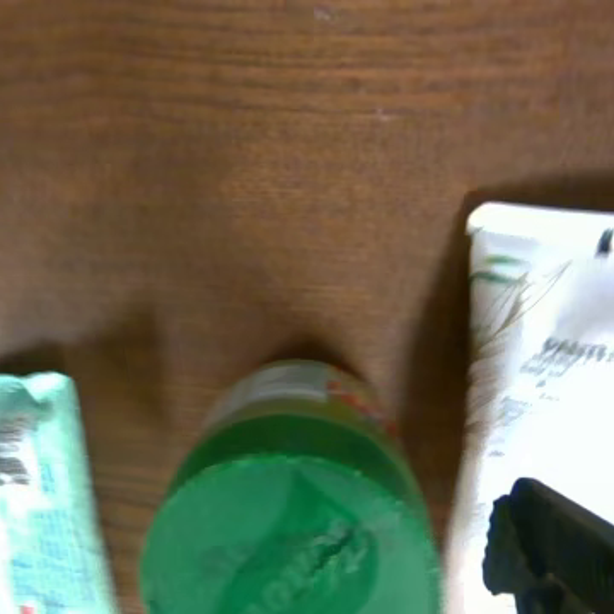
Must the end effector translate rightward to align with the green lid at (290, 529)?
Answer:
Yes.
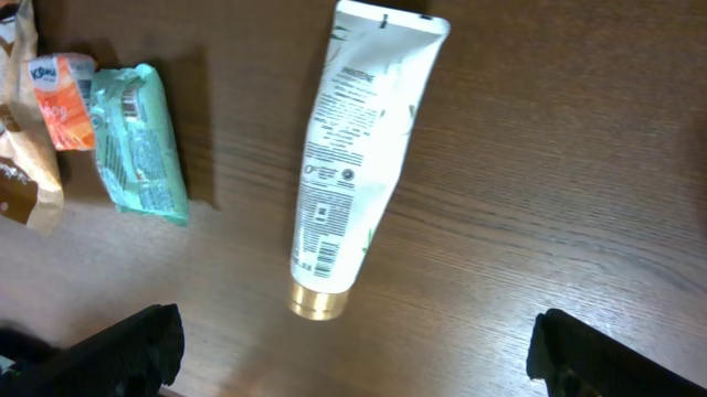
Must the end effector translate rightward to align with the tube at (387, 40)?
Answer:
Yes.
